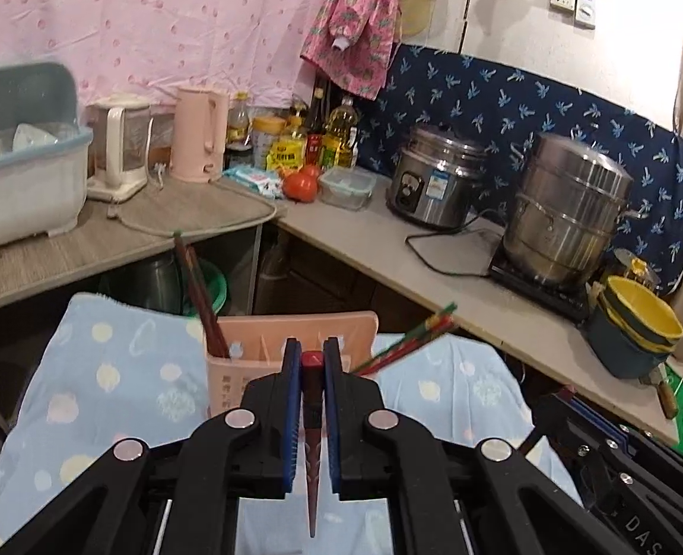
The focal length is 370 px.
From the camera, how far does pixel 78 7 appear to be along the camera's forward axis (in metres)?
0.465

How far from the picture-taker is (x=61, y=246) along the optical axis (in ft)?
1.680

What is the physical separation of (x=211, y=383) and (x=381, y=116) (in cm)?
122.3

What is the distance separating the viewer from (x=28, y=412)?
305 millimetres

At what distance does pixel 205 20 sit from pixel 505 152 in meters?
0.999

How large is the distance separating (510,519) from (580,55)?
1.369 m

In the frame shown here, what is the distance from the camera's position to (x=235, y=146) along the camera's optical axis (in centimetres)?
102.3

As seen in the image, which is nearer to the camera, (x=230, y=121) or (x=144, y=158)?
(x=144, y=158)

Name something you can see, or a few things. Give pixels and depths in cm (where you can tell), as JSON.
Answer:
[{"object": "steamer pot", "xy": [573, 212], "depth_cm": 66.7}, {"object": "pink perforated utensil holder", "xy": [241, 342], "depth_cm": 38.2}, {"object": "rice cooker", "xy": [437, 176], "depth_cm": 92.4}, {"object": "red chopstick", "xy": [312, 437]}, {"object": "L-shaped counter", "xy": [118, 250], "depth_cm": 55.5}, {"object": "blue spotted cloth", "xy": [122, 378], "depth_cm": 40.8}]

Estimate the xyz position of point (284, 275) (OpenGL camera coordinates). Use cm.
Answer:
(-17.2, 0.5, -109.6)

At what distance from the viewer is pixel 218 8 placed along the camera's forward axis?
78.2 cm

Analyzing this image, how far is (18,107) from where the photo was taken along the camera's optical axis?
0.456 m

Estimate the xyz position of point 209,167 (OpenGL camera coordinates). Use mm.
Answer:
(-344, 287, -883)

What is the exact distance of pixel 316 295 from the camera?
104.4cm

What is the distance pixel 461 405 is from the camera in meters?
0.504

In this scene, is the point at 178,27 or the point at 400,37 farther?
the point at 400,37

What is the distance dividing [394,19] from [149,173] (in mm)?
949

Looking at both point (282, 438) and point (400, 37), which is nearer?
point (282, 438)
